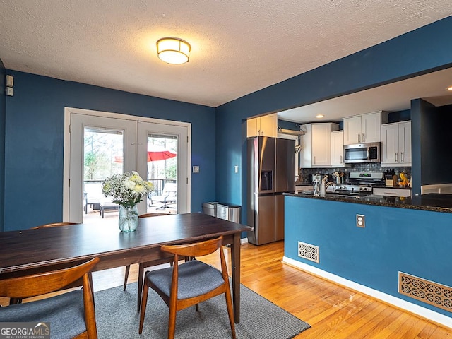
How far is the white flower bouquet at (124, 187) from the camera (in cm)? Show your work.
Opposite edges: (101, 188), (153, 188)
Actual size ≈ 36.8 cm
Size in pixels = 153 - 101 = 52 px
Focal length ≈ 250 px
Distance from the camera = focal length · actual size / size in pixels = 250 · 36.8 / 52 = 176.9 cm
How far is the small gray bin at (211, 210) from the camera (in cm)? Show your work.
Opposite edges: (202, 208), (216, 208)
Actual size ≈ 24.9 cm
Size in pixels = 216 - 202 = 14 px
Distance from the camera = focal length · actual size / size in pixels = 250 · 24.9 / 14 = 444.6 cm
